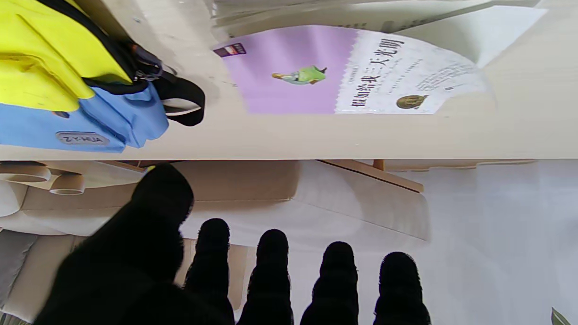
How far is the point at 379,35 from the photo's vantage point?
21.3 centimetres

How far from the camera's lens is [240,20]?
20.8 cm

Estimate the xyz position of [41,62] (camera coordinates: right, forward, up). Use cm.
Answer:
(-20.3, 20.0, 8.2)

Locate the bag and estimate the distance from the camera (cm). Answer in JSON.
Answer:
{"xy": [55, 89], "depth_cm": 21.8}

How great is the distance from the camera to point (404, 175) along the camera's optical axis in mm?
542

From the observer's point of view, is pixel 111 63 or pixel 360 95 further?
pixel 360 95

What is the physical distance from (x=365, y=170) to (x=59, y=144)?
0.531 metres

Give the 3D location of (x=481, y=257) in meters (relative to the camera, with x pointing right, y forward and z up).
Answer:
(0.338, 0.465, -0.168)

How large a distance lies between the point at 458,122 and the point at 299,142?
21.8 cm

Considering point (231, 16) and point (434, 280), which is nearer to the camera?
point (231, 16)

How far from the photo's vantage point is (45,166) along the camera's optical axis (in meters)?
0.707

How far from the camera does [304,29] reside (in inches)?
8.32

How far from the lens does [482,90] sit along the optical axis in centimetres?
27.7

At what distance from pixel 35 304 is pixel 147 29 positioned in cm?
77.6

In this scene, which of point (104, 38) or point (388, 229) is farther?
point (388, 229)

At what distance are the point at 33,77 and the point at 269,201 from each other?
0.410m

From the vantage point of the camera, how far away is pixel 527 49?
0.224 meters

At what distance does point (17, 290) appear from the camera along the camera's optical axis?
0.601 metres
